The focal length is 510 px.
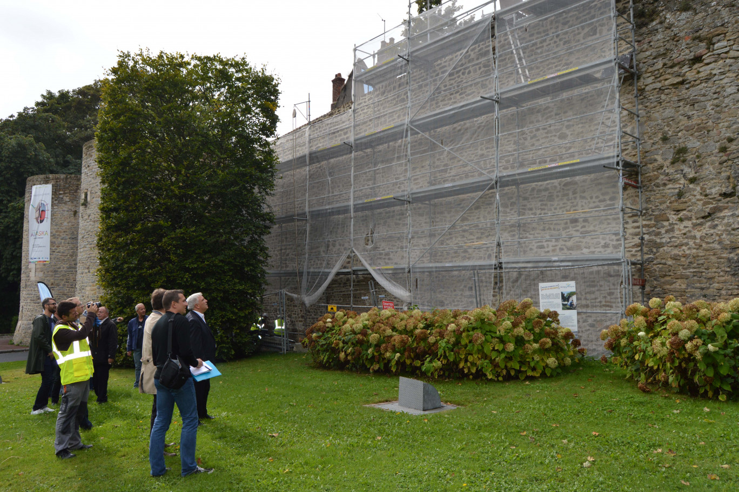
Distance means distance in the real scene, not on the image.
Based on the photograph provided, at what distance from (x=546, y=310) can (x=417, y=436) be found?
4.50 meters

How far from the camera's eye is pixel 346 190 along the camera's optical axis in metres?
16.0

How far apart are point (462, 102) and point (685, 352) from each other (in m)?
7.83

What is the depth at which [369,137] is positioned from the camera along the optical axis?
14.4m

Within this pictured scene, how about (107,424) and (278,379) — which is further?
(278,379)

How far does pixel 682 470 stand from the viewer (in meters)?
4.13

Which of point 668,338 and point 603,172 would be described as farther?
point 603,172

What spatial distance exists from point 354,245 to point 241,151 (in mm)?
4396

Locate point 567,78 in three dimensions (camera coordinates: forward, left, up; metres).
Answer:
(10.38, -4.01, 3.39)

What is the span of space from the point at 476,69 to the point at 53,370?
10990 millimetres

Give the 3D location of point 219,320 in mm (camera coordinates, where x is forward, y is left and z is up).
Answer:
(13961, 4097, -2037)

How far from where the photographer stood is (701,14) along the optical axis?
31.2 ft

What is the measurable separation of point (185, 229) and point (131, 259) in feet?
5.12

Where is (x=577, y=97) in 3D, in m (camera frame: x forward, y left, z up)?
(10.80, -4.39, 3.13)

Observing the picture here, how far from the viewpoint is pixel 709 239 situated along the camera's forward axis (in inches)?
359

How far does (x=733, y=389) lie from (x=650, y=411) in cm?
127

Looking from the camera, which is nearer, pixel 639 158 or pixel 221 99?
pixel 639 158

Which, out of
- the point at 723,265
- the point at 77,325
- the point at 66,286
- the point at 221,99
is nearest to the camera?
the point at 77,325

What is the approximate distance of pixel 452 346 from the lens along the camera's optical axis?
859cm

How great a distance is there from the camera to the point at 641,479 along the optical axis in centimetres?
399

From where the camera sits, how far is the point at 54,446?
543 centimetres

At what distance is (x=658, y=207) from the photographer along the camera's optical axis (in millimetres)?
9773

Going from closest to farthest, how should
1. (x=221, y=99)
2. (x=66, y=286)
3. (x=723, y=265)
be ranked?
(x=723, y=265), (x=221, y=99), (x=66, y=286)
